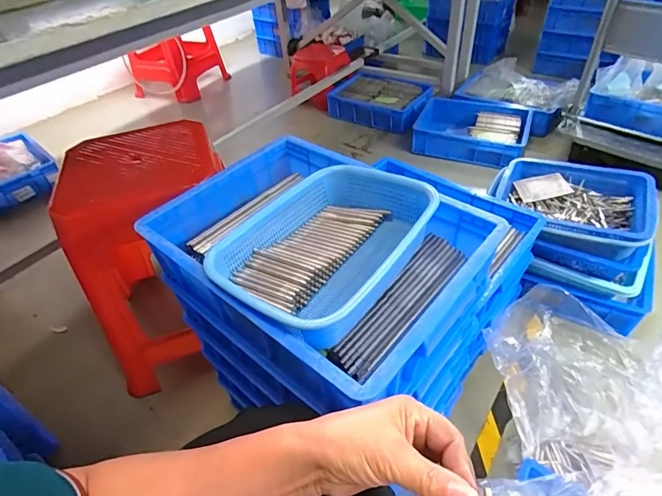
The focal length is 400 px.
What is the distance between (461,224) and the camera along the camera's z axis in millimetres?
544

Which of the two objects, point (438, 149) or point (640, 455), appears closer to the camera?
point (640, 455)

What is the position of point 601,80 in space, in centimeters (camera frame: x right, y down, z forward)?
(89.4, -55.5, 132.6)

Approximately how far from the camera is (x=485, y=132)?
1.579m

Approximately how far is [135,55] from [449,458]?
2227 mm

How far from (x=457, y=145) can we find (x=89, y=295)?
1.303 metres

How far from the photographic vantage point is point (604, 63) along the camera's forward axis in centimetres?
128.5

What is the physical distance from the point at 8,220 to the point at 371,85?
1629mm

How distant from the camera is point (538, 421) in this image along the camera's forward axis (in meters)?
0.775

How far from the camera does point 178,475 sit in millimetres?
308

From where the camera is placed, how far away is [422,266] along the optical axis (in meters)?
0.571

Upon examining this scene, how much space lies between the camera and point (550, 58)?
1.987 m

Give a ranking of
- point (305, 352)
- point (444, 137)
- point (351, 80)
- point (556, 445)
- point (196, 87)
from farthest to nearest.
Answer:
point (196, 87) > point (351, 80) > point (444, 137) > point (556, 445) > point (305, 352)

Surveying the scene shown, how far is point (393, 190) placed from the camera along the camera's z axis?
586 millimetres

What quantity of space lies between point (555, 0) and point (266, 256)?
2110 mm

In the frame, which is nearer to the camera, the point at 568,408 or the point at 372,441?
the point at 372,441

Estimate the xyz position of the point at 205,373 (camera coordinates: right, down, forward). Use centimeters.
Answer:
(-29.4, 29.6, 94.0)

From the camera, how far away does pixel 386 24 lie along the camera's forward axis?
8.126ft

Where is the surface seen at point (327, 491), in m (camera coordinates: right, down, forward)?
(-0.002, 0.179, 0.295)

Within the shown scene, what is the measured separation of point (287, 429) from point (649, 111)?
1.529 metres

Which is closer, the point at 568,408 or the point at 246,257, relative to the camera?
the point at 246,257

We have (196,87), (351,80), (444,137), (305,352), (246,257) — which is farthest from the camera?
(196,87)

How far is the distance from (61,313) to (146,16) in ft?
2.998
